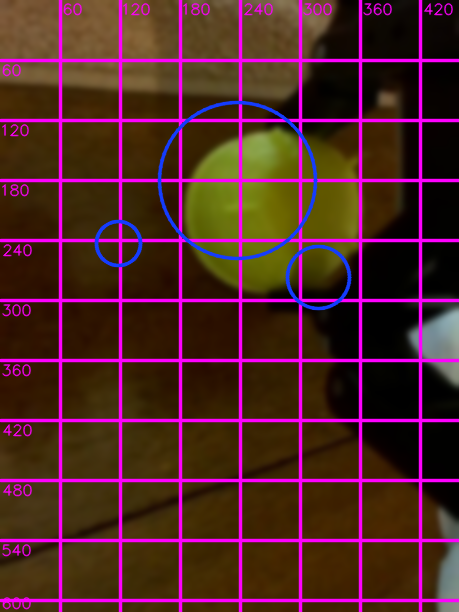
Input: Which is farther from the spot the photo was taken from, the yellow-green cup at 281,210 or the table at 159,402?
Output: the table
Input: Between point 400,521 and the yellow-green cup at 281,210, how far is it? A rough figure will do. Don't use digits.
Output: six inches
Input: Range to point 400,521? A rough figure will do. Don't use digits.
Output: eight inches
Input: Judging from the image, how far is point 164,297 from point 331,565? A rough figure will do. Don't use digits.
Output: five inches
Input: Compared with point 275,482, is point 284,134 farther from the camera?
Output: no
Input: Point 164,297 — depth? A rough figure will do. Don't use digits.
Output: seven inches
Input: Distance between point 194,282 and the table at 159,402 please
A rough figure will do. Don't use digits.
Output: two inches
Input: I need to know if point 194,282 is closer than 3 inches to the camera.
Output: no
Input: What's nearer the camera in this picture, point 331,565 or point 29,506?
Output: point 29,506
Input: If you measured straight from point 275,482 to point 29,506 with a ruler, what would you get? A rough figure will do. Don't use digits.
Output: three inches
